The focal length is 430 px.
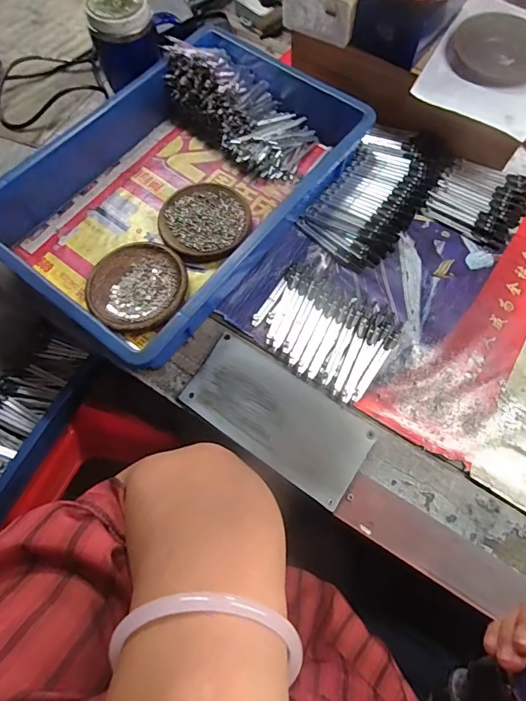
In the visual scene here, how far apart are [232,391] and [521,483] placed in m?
0.315

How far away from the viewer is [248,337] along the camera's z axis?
497 mm

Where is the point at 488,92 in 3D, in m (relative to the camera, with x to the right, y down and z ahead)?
(0.279, -0.320, 0.493)

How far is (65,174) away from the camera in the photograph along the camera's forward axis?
1.738 ft

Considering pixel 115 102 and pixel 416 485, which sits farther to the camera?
pixel 115 102

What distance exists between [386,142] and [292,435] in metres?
0.423

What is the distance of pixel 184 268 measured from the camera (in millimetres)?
507

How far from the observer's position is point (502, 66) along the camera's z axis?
0.492 meters

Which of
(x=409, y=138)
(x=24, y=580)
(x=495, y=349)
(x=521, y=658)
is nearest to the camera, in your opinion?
(x=24, y=580)

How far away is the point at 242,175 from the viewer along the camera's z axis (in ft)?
1.871

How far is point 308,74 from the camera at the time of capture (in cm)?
56.9

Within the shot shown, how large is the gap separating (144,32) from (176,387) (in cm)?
46.9

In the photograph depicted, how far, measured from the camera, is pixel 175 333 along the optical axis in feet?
1.390

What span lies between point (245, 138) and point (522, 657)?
57.0 cm

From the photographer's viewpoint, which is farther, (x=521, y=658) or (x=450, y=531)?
(x=450, y=531)

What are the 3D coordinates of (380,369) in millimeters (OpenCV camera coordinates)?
(134, 20, 477)

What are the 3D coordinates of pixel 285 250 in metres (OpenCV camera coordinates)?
(0.030, -0.130, 0.538)

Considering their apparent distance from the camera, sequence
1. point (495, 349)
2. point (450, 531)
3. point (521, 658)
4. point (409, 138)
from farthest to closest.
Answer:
point (409, 138), point (495, 349), point (450, 531), point (521, 658)

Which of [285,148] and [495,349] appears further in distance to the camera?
[285,148]

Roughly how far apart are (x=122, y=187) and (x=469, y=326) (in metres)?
0.479

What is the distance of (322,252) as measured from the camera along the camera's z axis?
534mm

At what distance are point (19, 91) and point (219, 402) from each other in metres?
0.564

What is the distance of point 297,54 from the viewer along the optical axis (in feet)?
1.843
